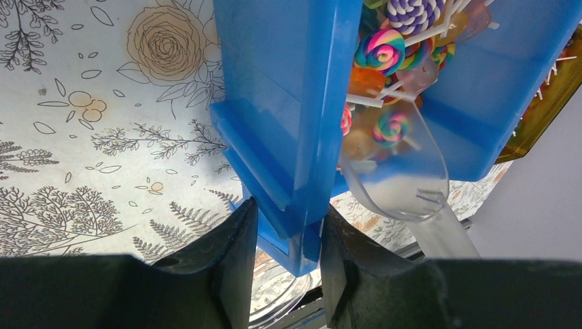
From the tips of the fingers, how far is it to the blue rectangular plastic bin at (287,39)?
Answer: 3.2 in
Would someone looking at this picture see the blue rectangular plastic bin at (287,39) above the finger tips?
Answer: yes
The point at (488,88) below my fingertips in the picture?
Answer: no
